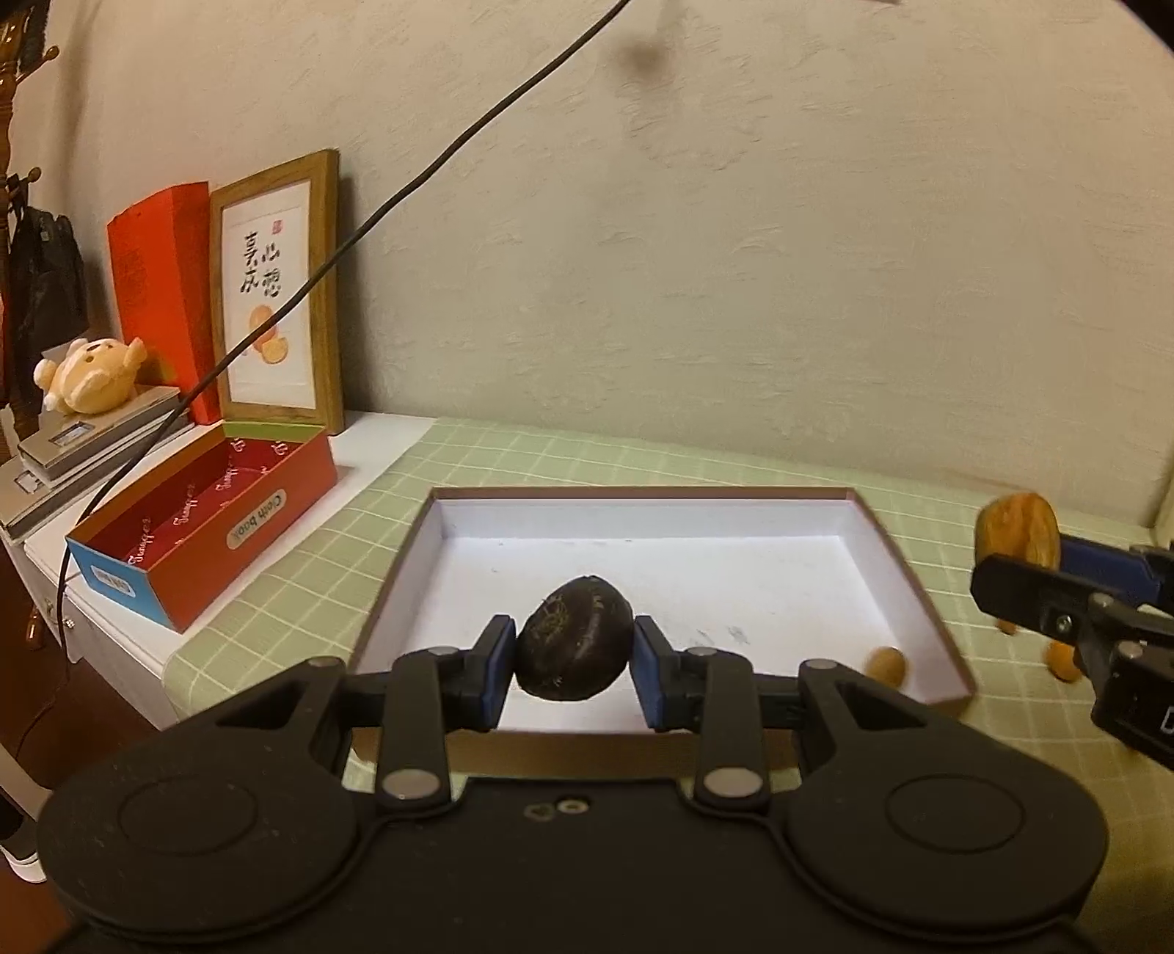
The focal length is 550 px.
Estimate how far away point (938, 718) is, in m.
0.066
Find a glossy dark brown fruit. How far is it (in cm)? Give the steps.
Pixel: (577, 641)
Opposite edges: (533, 695), (619, 592)
Size in pixels = sqrt((619 - 533)**2 + (695 - 592)**2) = 134 px
Actual size ~ 3.6 cm
Distance = focal length * actual size / size in pixels = 550 * 3.6 / 134 = 14.8 cm
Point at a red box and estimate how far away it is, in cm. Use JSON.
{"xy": [161, 236], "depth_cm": 54.5}
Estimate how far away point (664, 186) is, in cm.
45.3
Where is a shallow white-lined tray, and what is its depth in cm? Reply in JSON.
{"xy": [780, 577], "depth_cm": 37.0}
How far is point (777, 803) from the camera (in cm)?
5.7
